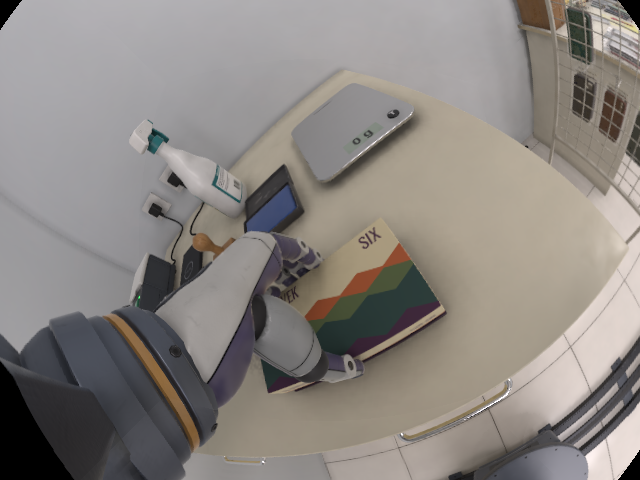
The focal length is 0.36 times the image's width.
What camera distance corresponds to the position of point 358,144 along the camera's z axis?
28.3cm

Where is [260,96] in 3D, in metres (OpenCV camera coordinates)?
(-0.155, -0.375, 0.508)

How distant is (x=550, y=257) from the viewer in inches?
4.57

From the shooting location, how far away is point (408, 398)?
143mm

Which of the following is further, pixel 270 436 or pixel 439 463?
pixel 439 463

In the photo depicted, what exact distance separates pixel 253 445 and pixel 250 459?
783 mm

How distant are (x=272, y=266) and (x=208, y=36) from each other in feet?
1.95

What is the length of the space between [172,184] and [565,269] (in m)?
0.79

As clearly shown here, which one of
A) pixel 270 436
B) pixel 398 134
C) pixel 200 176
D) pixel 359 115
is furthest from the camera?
pixel 200 176

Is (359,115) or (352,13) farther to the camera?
(352,13)

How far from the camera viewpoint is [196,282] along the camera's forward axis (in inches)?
3.31

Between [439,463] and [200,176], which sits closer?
[200,176]

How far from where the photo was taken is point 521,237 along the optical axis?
0.14 m

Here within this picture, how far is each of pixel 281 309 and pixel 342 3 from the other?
690 millimetres

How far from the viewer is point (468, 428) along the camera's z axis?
22.57 inches

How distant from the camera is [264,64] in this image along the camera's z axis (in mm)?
448

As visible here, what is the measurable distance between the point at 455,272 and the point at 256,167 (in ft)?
1.52

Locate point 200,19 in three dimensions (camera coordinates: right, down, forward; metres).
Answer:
(-0.279, -0.514, 0.307)

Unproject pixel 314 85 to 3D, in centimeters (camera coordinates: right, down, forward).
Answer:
(-1.5, -41.7, 52.6)

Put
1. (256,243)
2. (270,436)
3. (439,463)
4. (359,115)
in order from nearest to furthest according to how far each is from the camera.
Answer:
(256,243), (270,436), (359,115), (439,463)

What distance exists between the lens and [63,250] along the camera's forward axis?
0.48m

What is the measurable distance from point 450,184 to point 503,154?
71 millimetres

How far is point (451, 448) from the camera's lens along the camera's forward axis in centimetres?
56.3
